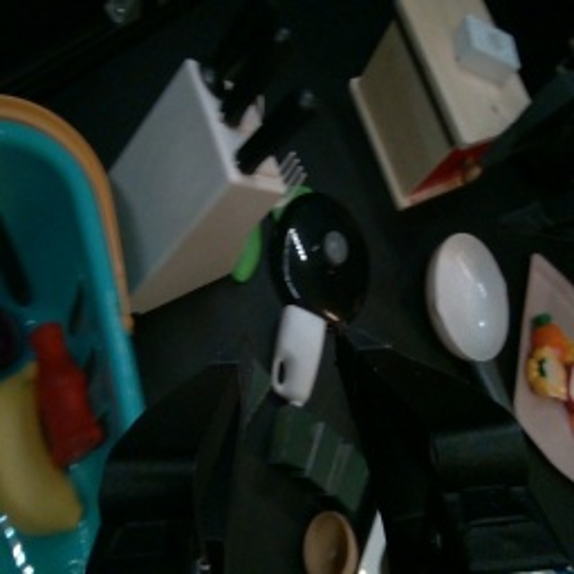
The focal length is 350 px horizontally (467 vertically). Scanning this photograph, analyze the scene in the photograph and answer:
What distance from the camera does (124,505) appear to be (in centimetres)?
6.8

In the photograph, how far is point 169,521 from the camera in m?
0.069

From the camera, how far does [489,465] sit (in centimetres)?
7.2

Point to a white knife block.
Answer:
(193, 146)

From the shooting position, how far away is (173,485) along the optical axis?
0.226 ft

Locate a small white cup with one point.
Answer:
(299,355)

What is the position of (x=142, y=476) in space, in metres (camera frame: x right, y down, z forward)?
(-0.029, 0.028, 0.069)

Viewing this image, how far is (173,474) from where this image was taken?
0.228 ft

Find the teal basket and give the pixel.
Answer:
[79, 214]

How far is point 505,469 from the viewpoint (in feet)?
0.237

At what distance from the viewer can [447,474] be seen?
0.234ft

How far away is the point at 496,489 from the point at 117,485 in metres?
0.077

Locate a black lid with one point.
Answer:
(321,247)

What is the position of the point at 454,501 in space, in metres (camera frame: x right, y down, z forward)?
(0.034, 0.032, 0.071)

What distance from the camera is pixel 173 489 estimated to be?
0.069m

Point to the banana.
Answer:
(28,449)
